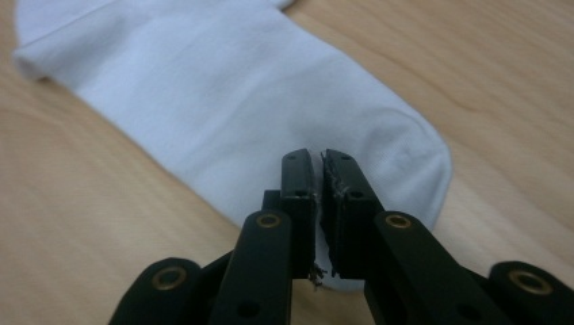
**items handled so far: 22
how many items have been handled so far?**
22 items

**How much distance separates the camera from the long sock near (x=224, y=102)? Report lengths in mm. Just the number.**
109

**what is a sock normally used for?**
it's worn on the foot to keep it warm and comfortable.

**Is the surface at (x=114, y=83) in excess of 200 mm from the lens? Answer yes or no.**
No.

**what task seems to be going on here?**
picking up or handling a sock

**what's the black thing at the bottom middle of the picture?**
it's the robot's or hand-held gripper, with its two jaws close together.

